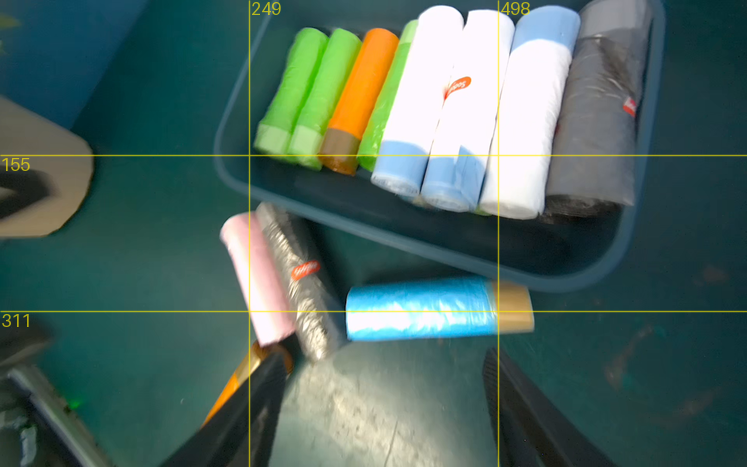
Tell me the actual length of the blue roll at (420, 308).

15 cm

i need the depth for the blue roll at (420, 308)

22 cm

